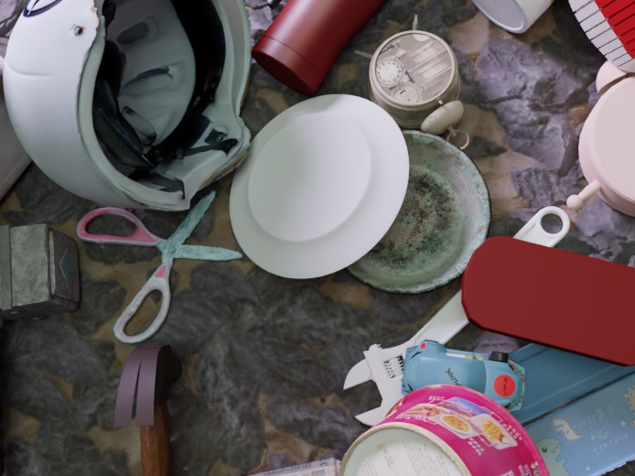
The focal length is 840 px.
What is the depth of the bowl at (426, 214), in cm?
79.5
